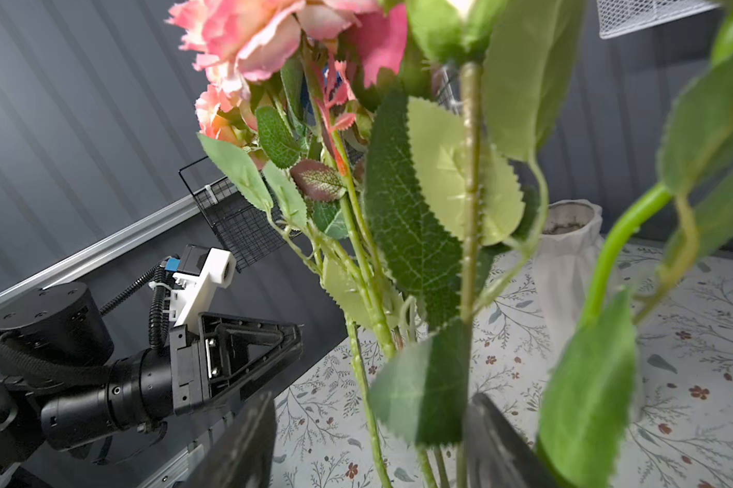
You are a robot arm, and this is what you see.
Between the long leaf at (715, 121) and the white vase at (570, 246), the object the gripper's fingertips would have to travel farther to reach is the white vase.
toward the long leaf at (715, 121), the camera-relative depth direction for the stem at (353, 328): closer
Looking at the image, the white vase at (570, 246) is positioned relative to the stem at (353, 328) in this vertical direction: up.
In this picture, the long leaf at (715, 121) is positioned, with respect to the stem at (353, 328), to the right.
